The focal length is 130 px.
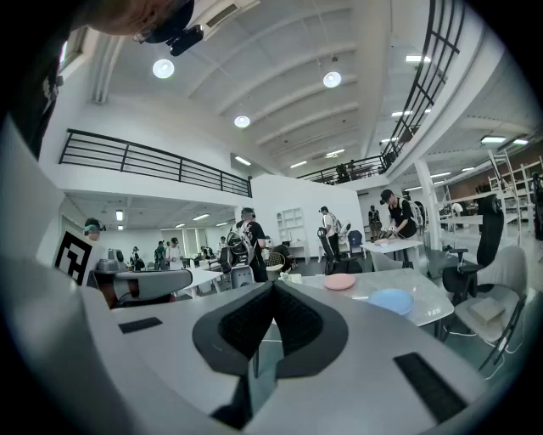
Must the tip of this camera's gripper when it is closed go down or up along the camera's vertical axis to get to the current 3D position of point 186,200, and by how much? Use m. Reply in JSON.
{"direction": "up", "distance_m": 0.562}

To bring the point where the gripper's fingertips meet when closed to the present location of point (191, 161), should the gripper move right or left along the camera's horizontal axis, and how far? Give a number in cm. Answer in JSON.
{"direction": "left", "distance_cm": 250.2}

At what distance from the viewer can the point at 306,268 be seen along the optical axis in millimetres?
3486

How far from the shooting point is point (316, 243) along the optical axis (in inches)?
165.58

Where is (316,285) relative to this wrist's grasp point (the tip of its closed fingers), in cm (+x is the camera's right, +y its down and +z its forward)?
(34.4, 48.2, 82.5)

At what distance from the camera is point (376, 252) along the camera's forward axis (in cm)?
118.1

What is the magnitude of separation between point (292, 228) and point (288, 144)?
5056mm

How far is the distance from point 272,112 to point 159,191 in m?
5.414

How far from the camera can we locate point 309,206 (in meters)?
4.380

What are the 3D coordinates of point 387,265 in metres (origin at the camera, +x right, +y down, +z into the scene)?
(1.225, 0.502, 1.070)

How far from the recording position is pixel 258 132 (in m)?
5.763

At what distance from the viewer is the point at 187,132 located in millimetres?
3330

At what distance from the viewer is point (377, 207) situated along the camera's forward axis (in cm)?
512.5

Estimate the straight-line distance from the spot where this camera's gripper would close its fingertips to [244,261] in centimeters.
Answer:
158.3

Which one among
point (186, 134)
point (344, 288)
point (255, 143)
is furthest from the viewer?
point (255, 143)

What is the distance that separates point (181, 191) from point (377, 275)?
404.5cm

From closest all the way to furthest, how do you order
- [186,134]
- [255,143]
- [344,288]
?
[344,288] < [186,134] < [255,143]

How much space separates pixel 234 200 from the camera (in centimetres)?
459.1

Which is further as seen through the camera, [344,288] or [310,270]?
[310,270]

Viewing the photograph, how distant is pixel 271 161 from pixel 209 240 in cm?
600.7

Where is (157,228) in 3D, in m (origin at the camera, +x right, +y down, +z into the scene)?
(-6.518, 0.504, 5.691)

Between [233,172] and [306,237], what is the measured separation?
399.7 cm

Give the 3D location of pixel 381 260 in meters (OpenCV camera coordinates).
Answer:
(1.158, 0.445, 1.106)

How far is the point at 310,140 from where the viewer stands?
20.701ft

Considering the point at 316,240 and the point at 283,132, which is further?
the point at 283,132

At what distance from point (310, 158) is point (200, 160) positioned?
6475 millimetres
